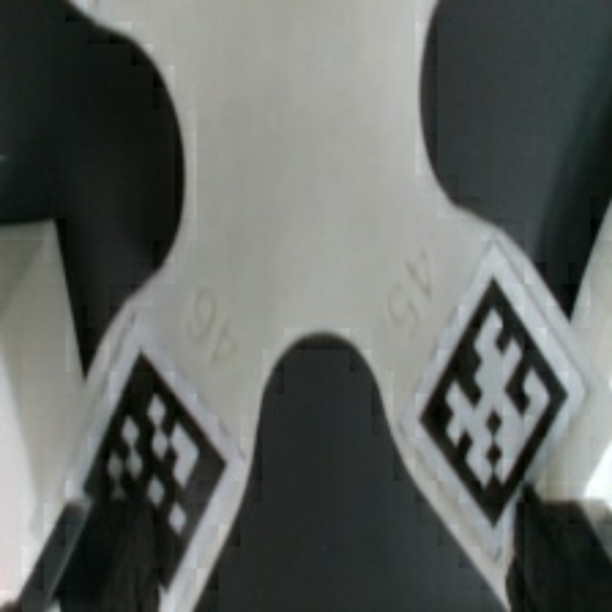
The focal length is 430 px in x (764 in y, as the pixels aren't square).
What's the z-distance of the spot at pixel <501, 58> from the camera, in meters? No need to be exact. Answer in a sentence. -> The distance from the camera to the spot at pixel <501, 58> is 0.12 m.
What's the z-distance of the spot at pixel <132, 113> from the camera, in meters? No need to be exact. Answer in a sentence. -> The distance from the camera to the spot at pixel <132, 113> is 0.11 m.
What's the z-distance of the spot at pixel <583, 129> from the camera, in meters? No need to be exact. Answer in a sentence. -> The distance from the camera to the spot at pixel <583, 129> is 0.12 m.
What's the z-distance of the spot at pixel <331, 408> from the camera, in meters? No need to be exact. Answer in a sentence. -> The distance from the camera to the spot at pixel <331, 408> is 0.14 m.
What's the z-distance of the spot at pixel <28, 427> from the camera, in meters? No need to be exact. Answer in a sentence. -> The distance from the camera to the spot at pixel <28, 427> is 0.10 m.
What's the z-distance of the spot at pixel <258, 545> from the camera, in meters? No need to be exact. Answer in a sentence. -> The distance from the camera to the spot at pixel <258, 545> is 0.15 m.
